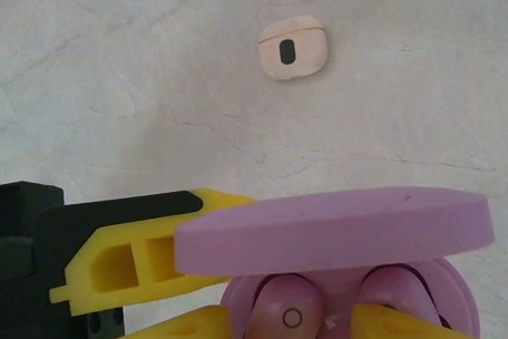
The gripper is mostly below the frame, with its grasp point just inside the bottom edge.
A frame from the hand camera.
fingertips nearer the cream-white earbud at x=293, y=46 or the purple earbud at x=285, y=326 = purple earbud
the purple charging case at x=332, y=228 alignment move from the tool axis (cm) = right by 0.6 / up by 3.4
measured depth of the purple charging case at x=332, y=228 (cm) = 6.7
